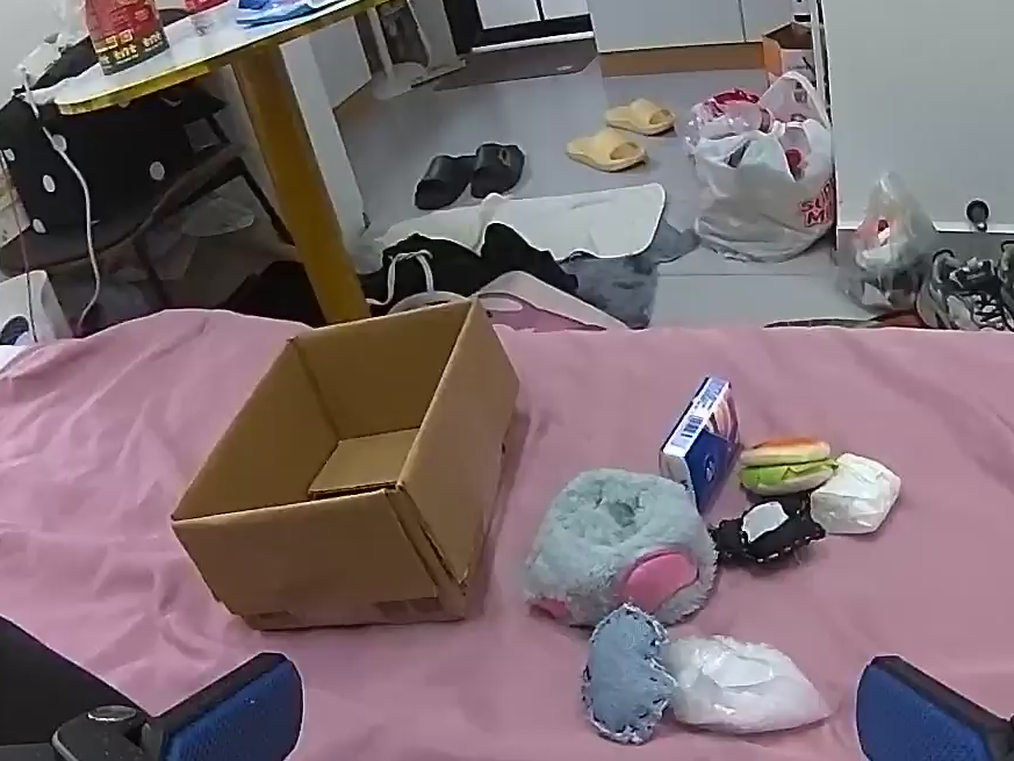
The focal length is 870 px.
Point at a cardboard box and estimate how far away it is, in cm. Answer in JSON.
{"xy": [347, 500], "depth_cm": 41.6}
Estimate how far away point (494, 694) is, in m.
0.437
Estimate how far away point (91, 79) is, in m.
0.954
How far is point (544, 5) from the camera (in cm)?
296.7
